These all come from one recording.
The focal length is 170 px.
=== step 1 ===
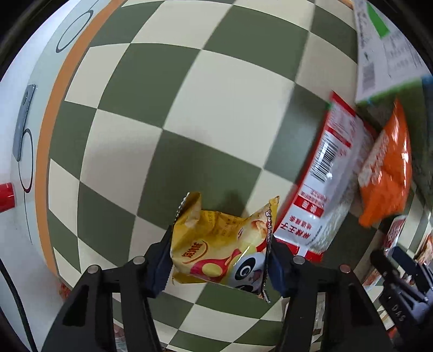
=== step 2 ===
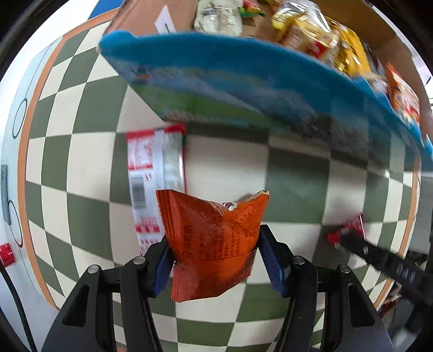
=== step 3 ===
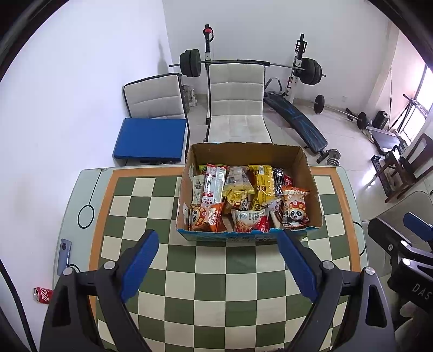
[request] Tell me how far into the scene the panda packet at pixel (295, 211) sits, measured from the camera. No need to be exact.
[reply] 37 centimetres.
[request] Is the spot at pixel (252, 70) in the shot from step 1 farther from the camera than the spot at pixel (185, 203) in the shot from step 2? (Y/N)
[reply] Y.
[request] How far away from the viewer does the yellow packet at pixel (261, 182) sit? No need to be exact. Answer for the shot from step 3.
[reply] 44 centimetres.
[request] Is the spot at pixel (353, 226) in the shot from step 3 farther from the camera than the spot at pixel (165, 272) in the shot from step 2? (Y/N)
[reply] Y.
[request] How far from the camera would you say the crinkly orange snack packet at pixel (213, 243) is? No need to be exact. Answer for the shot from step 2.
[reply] 9 centimetres.
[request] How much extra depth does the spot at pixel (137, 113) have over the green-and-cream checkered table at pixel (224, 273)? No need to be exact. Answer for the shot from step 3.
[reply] 57 centimetres.
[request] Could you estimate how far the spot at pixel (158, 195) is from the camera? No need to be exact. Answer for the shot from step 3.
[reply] 49 centimetres.
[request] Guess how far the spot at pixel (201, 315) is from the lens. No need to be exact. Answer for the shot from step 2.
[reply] 17 centimetres.
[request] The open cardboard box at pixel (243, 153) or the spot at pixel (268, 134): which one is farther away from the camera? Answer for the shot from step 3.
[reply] The spot at pixel (268, 134).
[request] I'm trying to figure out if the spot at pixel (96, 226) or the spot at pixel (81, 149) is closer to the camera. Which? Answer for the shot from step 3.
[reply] The spot at pixel (96, 226).
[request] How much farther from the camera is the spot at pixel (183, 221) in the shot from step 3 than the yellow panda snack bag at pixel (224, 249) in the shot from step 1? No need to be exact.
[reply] 29 centimetres.
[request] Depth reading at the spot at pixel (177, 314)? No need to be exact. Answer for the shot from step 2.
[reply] 16 centimetres.
